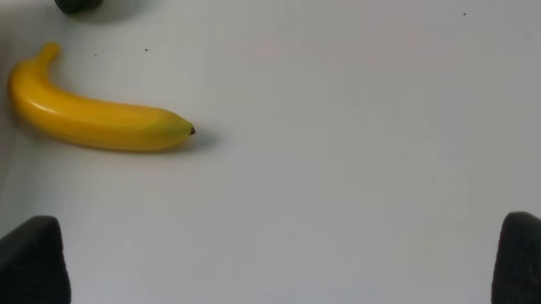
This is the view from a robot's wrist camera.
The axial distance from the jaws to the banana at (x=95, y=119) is 29.4 centimetres.
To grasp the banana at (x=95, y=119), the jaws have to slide left.
